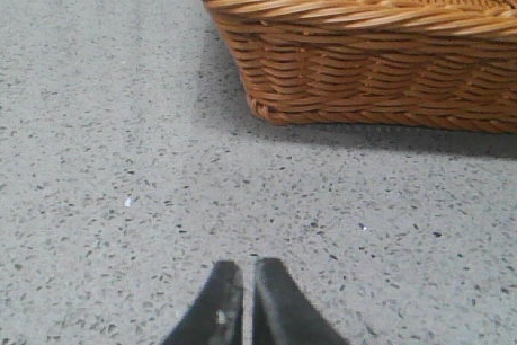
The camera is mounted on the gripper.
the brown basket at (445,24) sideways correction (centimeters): right by 7.2
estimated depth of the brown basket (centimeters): 19.9
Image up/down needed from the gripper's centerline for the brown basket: up
